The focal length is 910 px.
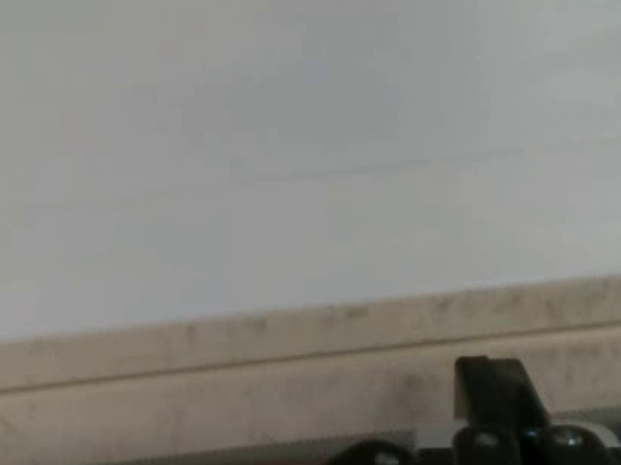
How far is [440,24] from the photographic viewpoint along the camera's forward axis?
31.8 cm

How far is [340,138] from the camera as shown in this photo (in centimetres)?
26.7

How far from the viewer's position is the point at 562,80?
27.7cm

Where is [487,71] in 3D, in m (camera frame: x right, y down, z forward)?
(0.055, -0.050, 0.285)

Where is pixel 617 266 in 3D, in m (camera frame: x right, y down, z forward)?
(0.069, 0.008, 0.205)

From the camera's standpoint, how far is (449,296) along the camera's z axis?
0.672 feet

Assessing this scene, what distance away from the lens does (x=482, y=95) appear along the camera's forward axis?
274 millimetres

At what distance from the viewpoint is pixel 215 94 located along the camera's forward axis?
298mm

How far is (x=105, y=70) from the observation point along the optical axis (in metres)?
0.32

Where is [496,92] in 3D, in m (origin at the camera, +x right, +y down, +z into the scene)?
(0.056, -0.042, 0.275)

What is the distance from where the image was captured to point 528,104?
0.27 meters

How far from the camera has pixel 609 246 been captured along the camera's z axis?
0.694 ft
